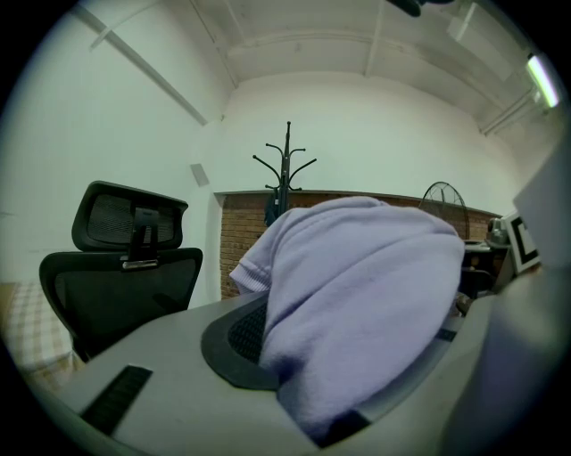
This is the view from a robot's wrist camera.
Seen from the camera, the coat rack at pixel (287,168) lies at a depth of 77.0 centimeters.
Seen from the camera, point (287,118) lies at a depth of 107.8 centimeters.
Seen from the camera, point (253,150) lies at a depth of 111.0 centimeters.
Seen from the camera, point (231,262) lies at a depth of 125.6 centimeters.
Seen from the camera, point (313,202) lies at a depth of 114.7 centimeters.
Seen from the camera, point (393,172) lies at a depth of 90.2 centimeters.
